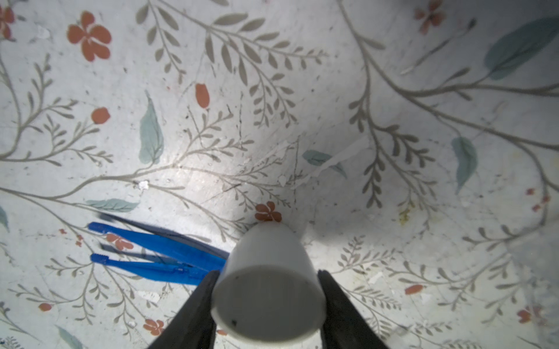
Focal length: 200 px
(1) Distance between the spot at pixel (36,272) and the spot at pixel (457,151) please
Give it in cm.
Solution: roughly 25.1 cm
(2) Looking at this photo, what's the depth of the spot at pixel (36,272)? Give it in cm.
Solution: roughly 12.7 cm
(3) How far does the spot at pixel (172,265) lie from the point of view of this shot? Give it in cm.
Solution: roughly 11.9 cm
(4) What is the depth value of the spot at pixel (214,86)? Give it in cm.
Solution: roughly 8.4 cm
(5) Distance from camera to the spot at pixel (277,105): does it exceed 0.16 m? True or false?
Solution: false
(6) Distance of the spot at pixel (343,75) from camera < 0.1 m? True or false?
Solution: true
